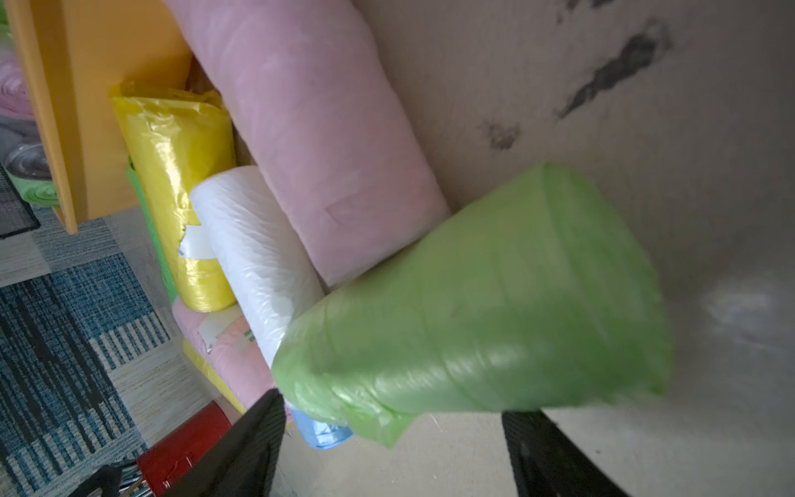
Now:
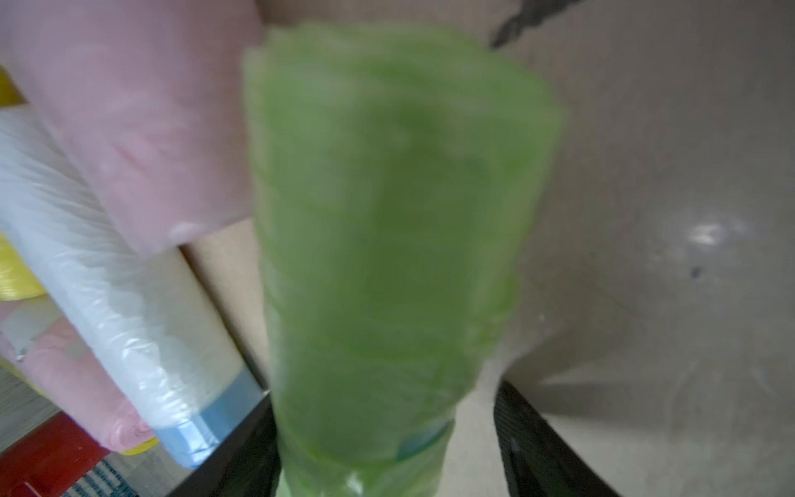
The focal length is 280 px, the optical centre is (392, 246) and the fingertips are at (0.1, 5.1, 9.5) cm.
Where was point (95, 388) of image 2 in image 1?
[252, 374]
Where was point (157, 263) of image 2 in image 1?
[302, 276]
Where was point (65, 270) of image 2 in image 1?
[248, 279]
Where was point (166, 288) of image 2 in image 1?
[304, 296]
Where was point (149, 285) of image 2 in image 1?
[295, 292]
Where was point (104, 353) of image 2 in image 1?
[266, 342]
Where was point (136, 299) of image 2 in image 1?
[288, 303]
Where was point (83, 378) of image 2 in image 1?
[244, 367]
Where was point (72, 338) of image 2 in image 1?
[239, 336]
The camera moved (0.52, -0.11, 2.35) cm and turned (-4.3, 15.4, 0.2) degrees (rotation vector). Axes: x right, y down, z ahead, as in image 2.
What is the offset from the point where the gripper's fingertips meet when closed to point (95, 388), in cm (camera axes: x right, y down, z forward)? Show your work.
Match in image 1: (252, 374)
Lens distortion: small
Without the rotation = (252, 374) rotated by (4.3, -15.4, -0.2) degrees = (148, 372)
Disparity in x = 148 - 95 = 53 px
Pixels from centre = 148 - 392 = -244 px
Depth = (focal length * move right - pixels from centre * move ahead) / disparity = (280 * 0.52 - (-244) * 2.35) / 53 = (145.6 - (-573.4)) / 53 = 719 / 53 = 13.6 cm
Right of the camera: about -14.5 cm
Down from the camera: about 6.5 cm
Offset = (right, down, depth) - fingertips = (-14.5, 6.5, 13.6) - (0.1, 5.1, 9.5) = (-14.6, 1.4, 4.1) cm
Would the fingertips close on that exact spot? no
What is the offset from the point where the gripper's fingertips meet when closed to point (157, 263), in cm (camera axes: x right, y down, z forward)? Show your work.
Match in image 1: (302, 276)
Lens distortion: small
Without the rotation = (302, 276) rotated by (4.3, -15.4, -0.2) degrees = (210, 258)
Disparity in x = 210 - 157 = 53 px
Pixels from centre = 210 - 392 = -182 px
Depth = (focal length * move right - pixels from centre * move ahead) / disparity = (280 * 0.52 - (-182) * 2.35) / 53 = (145.6 - (-427.7)) / 53 = 573.3 / 53 = 10.8 cm
Right of the camera = (x - centre x) * depth / focal length = (157 - 392) * 10.8 / 280 = -9.1 cm
Down from the camera = (y - centre y) * depth / focal length = (263 - 246) * 10.8 / 280 = 0.7 cm
Offset = (right, down, depth) - fingertips = (-9.1, 0.7, 10.8) - (0.1, 5.1, 9.5) = (-9.2, -4.4, 1.3) cm
Would the fingertips close on that exact spot? no
